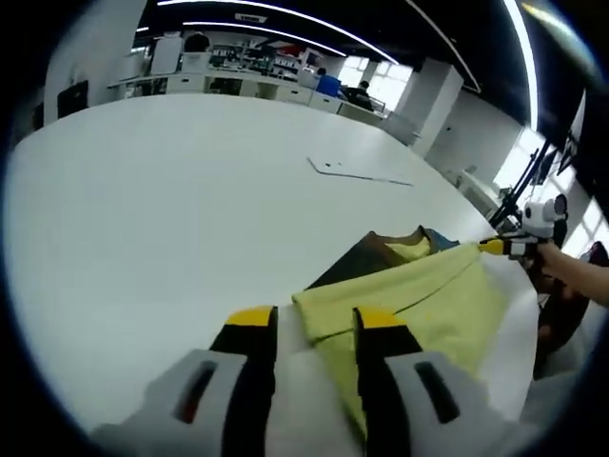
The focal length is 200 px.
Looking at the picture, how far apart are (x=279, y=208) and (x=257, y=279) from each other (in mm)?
95

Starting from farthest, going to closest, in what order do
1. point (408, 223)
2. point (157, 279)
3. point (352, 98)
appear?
1. point (352, 98)
2. point (408, 223)
3. point (157, 279)

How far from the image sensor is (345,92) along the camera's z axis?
2.256 meters

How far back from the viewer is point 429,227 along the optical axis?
325mm

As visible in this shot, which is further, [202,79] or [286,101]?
[286,101]

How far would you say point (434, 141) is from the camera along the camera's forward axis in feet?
13.311

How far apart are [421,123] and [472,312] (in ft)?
14.421

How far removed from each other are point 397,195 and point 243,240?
30.9 centimetres

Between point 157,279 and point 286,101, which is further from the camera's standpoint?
point 286,101

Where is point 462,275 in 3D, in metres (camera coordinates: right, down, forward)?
(0.219, 0.078, 0.227)

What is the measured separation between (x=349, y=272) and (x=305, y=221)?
0.077 m

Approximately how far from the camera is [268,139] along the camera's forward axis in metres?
0.369

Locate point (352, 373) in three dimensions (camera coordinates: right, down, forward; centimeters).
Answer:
(2.7, 10.6, 10.9)

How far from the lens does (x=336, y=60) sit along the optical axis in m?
5.262

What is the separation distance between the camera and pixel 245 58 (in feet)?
12.555

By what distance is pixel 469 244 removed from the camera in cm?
30.0

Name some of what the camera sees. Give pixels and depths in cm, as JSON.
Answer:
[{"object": "white table", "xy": [190, 209], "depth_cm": 17.7}, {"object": "flat white sheet", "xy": [362, 173], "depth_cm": 38.1}, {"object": "yellow-green garment", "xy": [428, 295], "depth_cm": 17.9}]

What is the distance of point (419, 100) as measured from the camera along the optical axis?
3316 millimetres
